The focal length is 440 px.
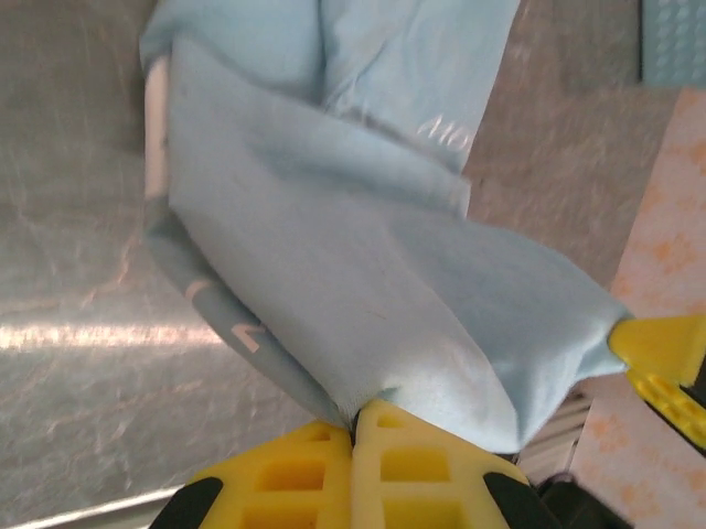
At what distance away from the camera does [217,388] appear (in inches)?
10.11

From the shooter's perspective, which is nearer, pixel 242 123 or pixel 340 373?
pixel 340 373

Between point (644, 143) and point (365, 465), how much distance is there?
2.018 ft

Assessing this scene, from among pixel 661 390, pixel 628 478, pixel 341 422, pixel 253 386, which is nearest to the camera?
pixel 341 422

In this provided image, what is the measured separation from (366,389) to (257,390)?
8.17 inches

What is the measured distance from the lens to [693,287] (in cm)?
57.6

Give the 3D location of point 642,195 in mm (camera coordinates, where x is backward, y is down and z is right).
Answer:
(-571, -93, 392)

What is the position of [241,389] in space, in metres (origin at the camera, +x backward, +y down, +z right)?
(-0.267, 0.077, -0.066)

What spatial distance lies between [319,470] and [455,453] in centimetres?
2.2

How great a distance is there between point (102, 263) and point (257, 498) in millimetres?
176

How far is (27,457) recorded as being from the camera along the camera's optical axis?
0.204 meters

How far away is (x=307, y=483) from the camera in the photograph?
0.071 metres

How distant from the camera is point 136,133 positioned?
0.634 ft

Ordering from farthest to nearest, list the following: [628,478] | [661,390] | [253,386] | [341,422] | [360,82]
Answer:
[628,478]
[253,386]
[360,82]
[661,390]
[341,422]

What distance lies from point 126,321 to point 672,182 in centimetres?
70.5

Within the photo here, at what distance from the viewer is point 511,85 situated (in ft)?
1.121

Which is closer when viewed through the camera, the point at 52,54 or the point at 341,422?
the point at 341,422

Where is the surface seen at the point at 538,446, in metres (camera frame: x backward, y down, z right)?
(-0.589, 0.248, 0.262)

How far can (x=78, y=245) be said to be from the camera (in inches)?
7.56

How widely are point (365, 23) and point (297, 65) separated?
46 millimetres

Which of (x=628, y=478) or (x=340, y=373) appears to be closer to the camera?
(x=340, y=373)

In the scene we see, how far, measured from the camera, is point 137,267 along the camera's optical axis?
21.0 cm

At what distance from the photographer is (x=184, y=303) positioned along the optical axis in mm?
230
